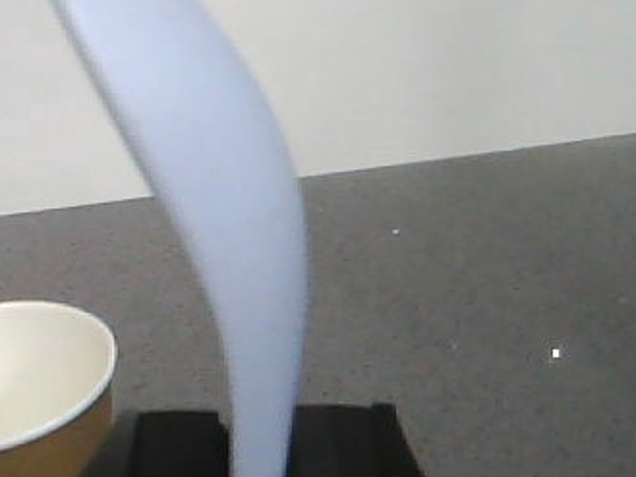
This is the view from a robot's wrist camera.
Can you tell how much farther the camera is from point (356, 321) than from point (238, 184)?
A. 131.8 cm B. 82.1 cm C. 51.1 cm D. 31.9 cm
C

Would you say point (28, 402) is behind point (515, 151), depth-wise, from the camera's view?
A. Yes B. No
B

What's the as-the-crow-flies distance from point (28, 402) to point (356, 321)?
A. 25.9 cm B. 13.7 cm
A

